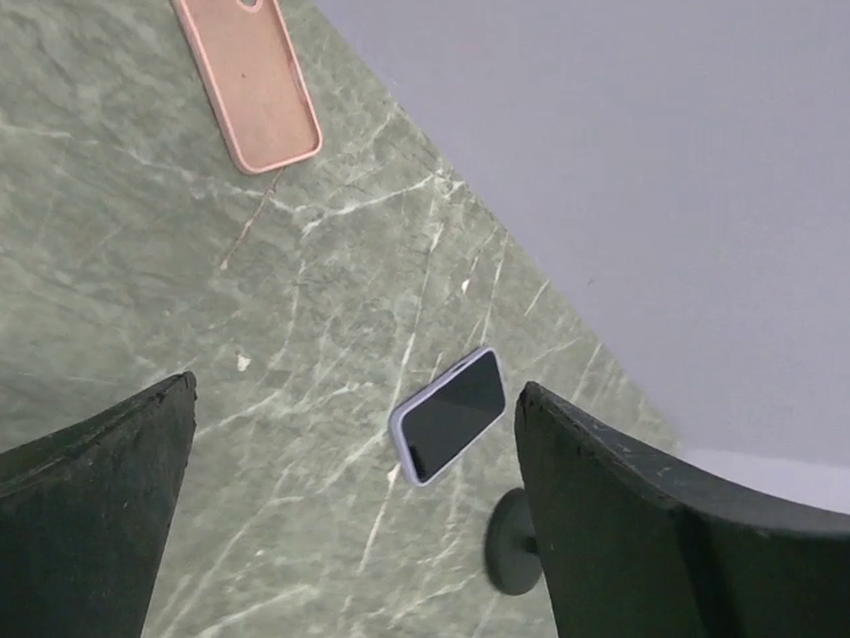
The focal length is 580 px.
### Quick one: fingertip distance to the lavender-cased phone?
39.4 centimetres

### Camera-to-pink phone case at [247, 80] range?
40.1 centimetres

### Which way is the pink phone case from the gripper, left or right?
Left

